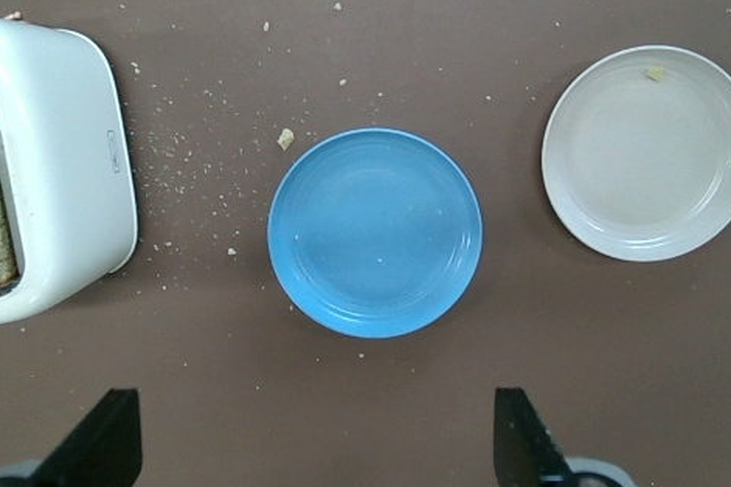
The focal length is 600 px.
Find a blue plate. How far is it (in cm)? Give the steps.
Pixel: (374, 213)
Edges: (269, 233), (481, 233)
Apparent size = 481 - 269 = 212 px
Real size ~ 19.7 cm
Distance from the camera = focal length * real size / apparent size = 600 * 19.7 / 212 = 55.8 cm
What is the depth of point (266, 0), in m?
0.553
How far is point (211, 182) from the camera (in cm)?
57.3
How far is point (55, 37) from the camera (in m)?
0.482
